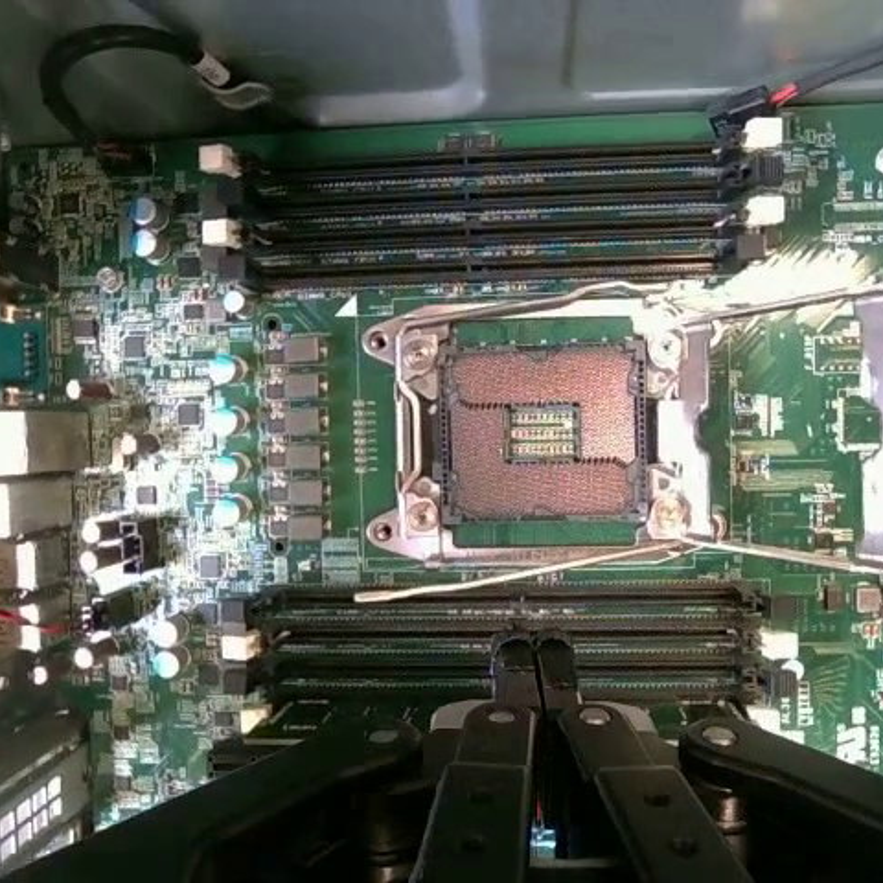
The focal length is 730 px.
- narrower than 2 cm, the empty processor socket at (x=538, y=433)? Reply YES or NO.
- NO
- What's the depth of the empty processor socket at (x=538, y=433) in this frame?
- approximately 21.0 cm
